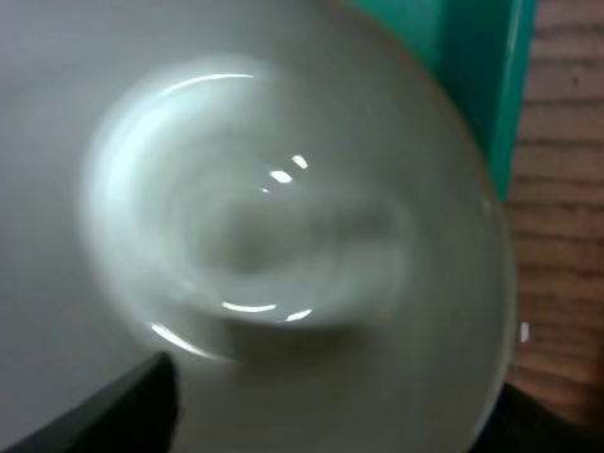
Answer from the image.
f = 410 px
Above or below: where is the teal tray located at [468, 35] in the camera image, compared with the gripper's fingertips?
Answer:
above
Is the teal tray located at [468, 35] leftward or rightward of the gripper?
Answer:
right
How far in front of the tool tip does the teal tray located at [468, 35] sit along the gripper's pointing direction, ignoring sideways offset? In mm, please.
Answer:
approximately 29 mm
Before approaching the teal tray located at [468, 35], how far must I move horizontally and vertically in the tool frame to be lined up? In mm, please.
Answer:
right: 36 mm and up: 72 mm
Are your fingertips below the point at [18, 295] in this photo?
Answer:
yes
